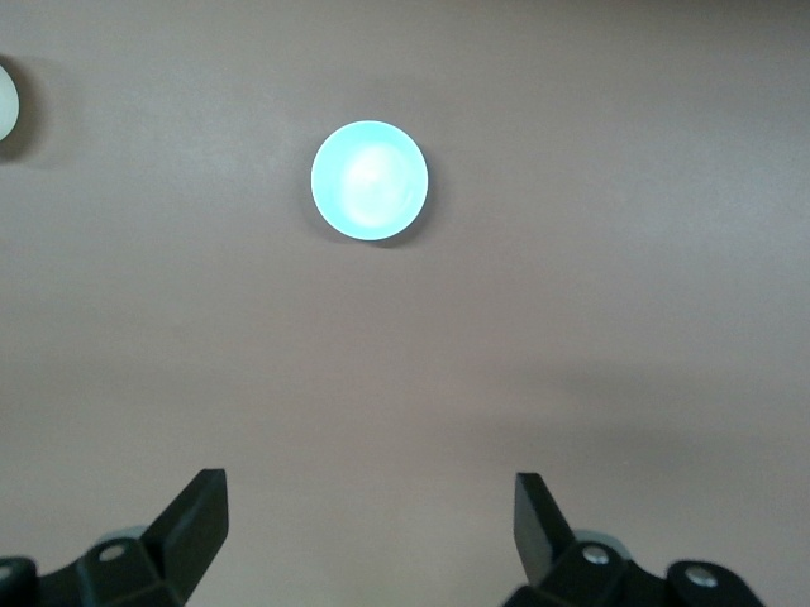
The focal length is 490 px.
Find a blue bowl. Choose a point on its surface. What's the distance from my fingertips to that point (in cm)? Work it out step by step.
Where the fingertips would meet: pixel (375, 483), depth ≈ 16.4 cm
Blue bowl: pixel (370, 170), depth ≈ 53.5 cm
Ahead = object depth - fingertip depth = 53.5 - 16.4 = 37.1 cm
Right of the fingertips ≈ -3.1 cm
Down from the fingertips ≈ -20.8 cm
Distance = √(ahead² + right² + down²) = √(37.1² + (-3.1)² + (-20.8)²) = 42.6 cm
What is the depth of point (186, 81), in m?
0.53
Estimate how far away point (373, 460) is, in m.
0.59
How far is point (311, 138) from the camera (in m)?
0.54
